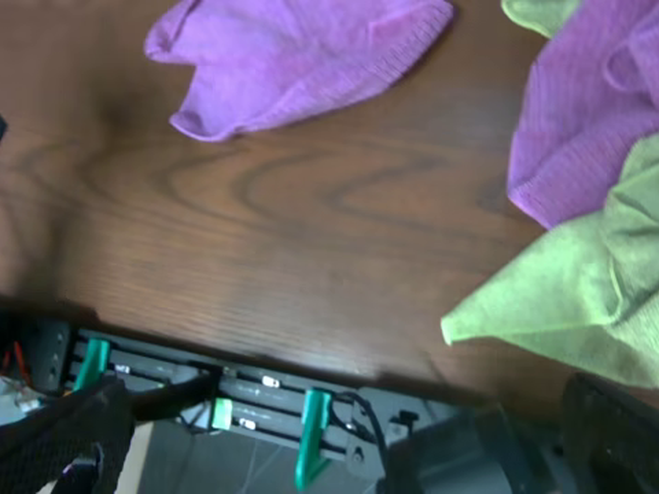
Is the green cloth @ x=637, y=295 positioned to the left or right of the gripper in this frame? Reply in plain English.
Right.
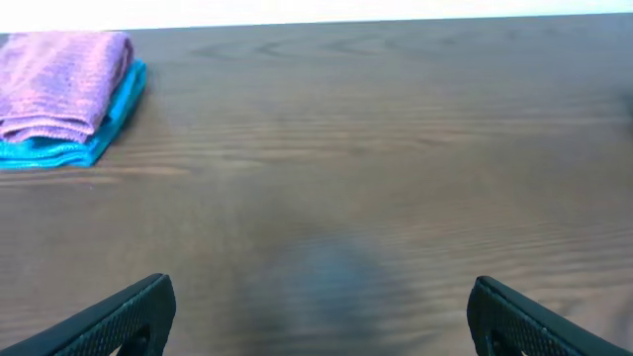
Is the cloth @ x=62, y=67 positioned to the left or right of the gripper in this frame? Reply in plain English.
Left.
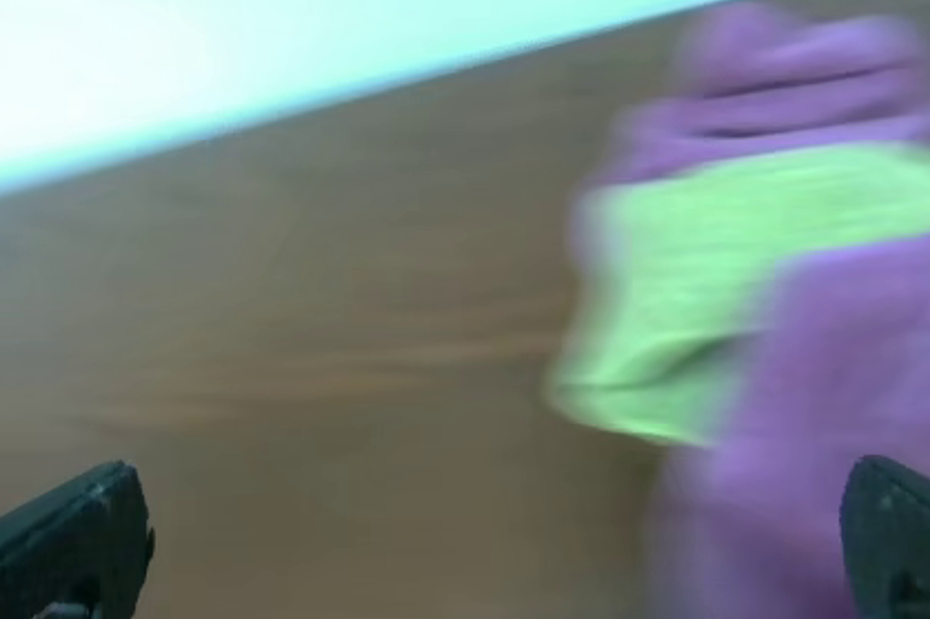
Is the green cloth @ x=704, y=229 positioned to the left or right of the gripper in this frame? Reply in plain English.
Right.
